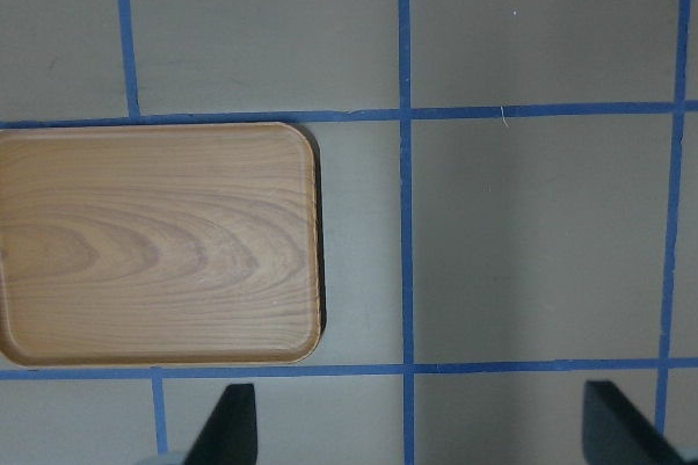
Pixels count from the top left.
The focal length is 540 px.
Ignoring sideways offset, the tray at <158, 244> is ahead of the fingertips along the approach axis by 34 cm.
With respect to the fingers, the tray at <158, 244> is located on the left.
